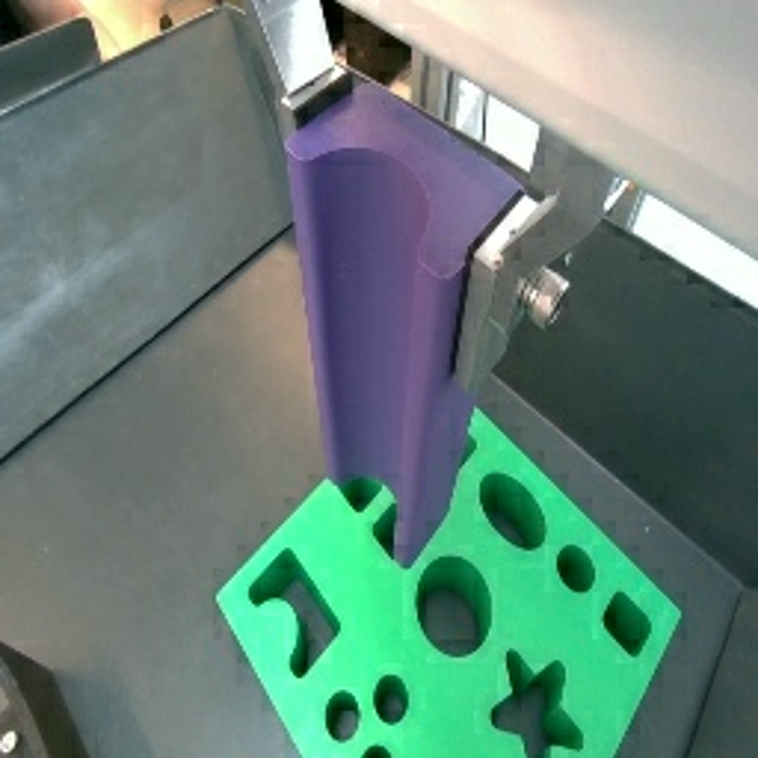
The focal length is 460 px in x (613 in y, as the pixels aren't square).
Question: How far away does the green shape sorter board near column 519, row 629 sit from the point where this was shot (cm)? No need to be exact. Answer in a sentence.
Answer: The estimated depth of the green shape sorter board near column 519, row 629 from the camera is 31 cm.

